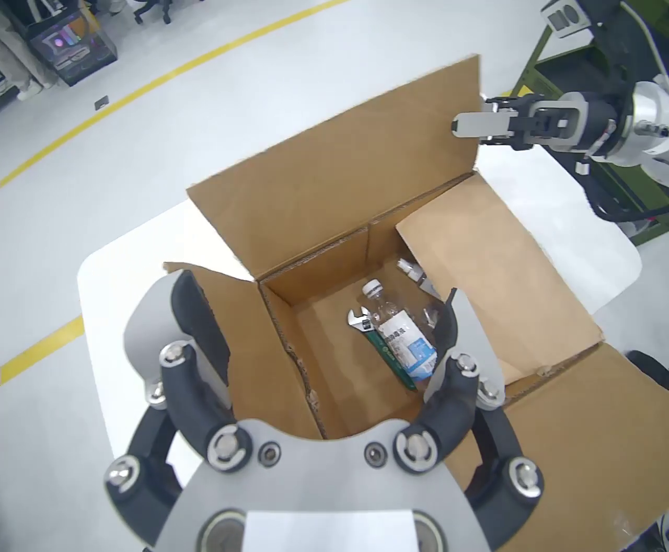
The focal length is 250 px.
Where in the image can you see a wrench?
[359, 321]

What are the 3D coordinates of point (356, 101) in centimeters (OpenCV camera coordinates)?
(18.1, -103.6, 142.4)

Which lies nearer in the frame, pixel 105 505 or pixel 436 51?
pixel 105 505

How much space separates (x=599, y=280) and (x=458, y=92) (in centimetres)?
39.4

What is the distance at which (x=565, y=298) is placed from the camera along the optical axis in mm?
249

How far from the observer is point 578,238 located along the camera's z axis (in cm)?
40.5

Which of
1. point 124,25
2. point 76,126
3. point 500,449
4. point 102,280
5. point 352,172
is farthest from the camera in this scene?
point 124,25

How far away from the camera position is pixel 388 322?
0.362m

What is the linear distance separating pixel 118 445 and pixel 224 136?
5.117 ft

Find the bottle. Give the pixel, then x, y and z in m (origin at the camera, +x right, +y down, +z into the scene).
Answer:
(400, 333), at (0.106, 0.077, 0.351)

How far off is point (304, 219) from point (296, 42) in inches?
82.12

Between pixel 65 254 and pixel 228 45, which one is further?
pixel 228 45

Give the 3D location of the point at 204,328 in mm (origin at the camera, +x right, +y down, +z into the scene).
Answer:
(-48, 20, 98)

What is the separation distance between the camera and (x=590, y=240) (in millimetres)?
402

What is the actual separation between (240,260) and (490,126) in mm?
292

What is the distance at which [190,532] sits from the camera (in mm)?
45

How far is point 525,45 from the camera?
4.723 ft

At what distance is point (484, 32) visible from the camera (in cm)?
150.2

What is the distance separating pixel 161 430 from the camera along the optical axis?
0.245 feet
